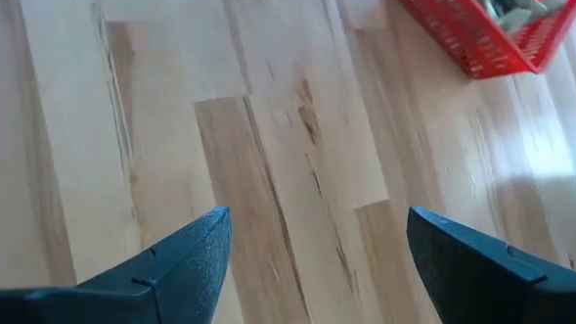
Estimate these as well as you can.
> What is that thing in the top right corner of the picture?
A red plastic basket
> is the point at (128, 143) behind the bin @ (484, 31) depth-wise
no
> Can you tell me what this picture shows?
Two dark gripper fingers reach in from the bottom over a light wood-plank surface, with part of a red basket holding some pale items at the top right.
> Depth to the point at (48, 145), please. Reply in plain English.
About 19.2 cm.
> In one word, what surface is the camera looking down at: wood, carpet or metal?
Wood
